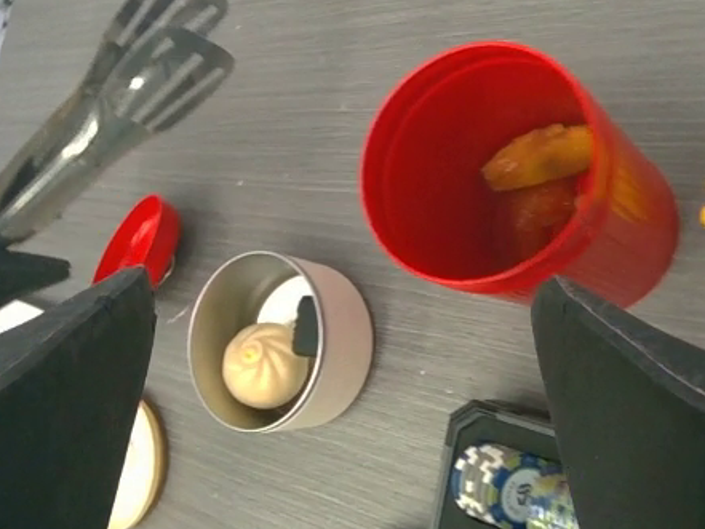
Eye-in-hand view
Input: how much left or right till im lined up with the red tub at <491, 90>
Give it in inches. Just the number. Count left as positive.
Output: -2.7
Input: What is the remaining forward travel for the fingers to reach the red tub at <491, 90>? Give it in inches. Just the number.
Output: 6.9
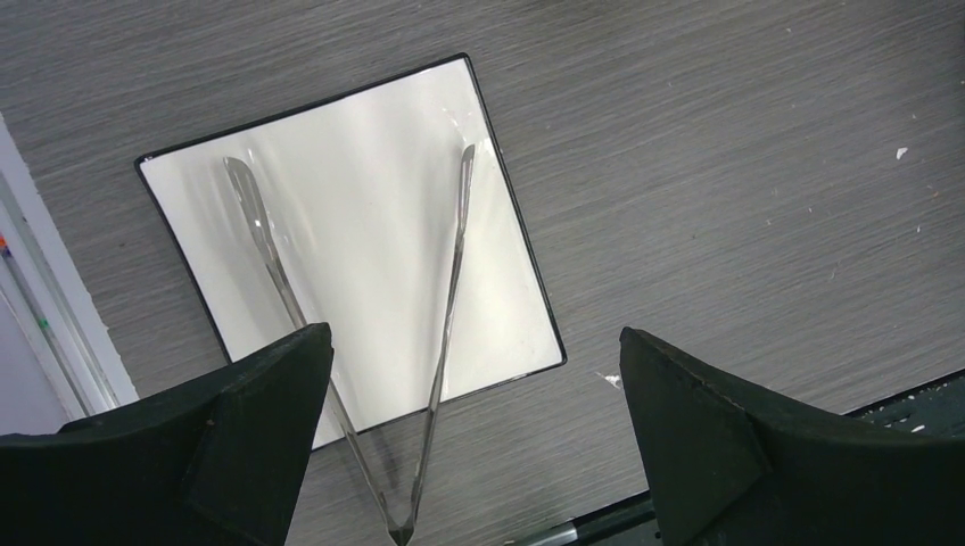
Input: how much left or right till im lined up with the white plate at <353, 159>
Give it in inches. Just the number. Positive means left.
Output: 3.2
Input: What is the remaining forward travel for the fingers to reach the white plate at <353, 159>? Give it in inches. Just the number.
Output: 7.0
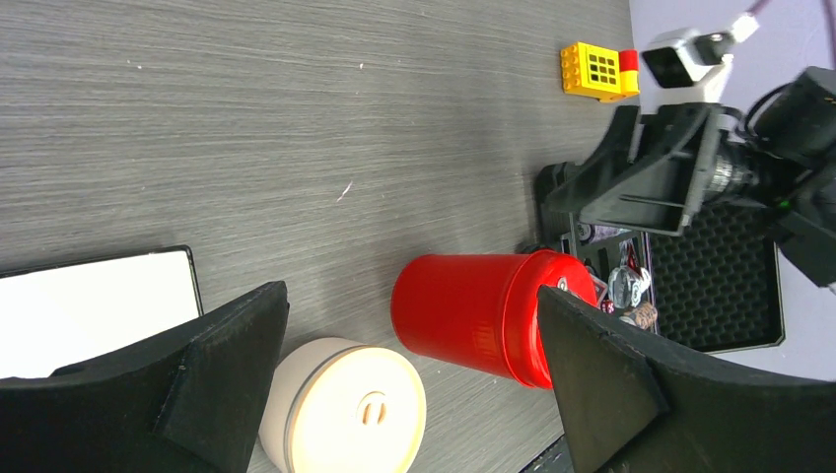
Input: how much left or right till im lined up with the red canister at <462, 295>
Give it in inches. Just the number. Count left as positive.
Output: -1.6
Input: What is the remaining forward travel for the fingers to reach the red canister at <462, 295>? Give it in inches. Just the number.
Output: 4.2
